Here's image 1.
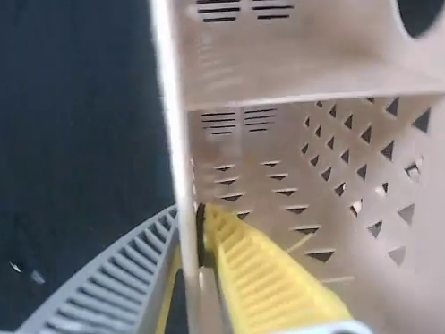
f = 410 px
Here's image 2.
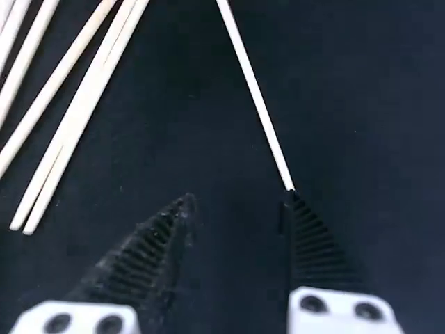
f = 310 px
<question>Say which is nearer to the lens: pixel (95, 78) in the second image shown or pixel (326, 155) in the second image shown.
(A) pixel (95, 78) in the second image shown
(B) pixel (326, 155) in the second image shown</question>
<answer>(A)</answer>
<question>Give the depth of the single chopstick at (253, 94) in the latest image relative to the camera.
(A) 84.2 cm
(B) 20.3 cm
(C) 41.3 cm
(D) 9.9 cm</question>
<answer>(B)</answer>
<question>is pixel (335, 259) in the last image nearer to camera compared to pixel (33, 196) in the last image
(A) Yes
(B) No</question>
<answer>(A)</answer>
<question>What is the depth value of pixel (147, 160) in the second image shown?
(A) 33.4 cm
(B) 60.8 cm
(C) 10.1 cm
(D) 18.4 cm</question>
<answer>(D)</answer>
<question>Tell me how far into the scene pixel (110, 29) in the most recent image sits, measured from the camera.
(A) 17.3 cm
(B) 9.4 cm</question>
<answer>(A)</answer>
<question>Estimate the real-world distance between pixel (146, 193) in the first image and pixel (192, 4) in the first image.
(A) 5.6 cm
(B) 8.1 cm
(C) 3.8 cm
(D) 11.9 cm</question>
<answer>(D)</answer>
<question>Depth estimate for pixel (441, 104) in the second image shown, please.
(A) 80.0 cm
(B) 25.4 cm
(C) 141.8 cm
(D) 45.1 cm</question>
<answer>(B)</answer>
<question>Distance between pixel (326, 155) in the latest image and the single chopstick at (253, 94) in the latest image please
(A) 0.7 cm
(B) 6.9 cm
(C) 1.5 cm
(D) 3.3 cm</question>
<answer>(B)</answer>
